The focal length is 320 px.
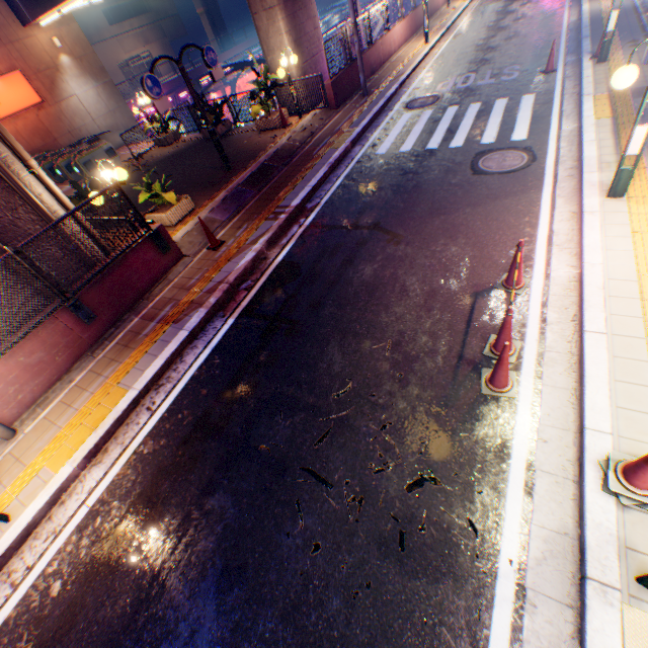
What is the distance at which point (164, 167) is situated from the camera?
14.3 metres

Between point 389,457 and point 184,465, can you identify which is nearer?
point 389,457

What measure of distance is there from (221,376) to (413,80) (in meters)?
15.6

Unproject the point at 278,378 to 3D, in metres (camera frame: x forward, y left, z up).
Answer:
(5.27, 0.73, -0.88)

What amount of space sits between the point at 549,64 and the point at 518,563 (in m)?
14.2

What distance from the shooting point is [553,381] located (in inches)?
160

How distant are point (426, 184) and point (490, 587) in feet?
25.8

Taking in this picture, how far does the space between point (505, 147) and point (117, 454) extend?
10725 millimetres

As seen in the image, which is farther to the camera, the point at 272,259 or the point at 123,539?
the point at 272,259

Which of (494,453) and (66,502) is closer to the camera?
(494,453)

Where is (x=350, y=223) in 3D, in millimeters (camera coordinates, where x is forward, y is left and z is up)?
(7828, -648, 2434)

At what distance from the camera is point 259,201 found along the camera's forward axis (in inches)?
376

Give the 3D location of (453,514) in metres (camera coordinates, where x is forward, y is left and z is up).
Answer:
(3.43, -1.37, -2.02)

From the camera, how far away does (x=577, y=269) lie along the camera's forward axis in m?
5.08

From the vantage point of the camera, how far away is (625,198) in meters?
5.57

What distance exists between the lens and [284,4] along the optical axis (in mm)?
12156

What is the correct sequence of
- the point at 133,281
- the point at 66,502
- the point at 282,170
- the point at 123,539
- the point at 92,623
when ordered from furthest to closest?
the point at 282,170 > the point at 133,281 > the point at 66,502 > the point at 123,539 > the point at 92,623

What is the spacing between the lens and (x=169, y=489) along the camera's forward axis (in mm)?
4488

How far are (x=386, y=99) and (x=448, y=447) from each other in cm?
1371

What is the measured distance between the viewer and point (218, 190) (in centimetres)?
1059

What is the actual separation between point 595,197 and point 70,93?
28663 mm

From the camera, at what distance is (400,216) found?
7.46m

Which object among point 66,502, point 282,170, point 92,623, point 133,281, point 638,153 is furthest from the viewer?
point 282,170
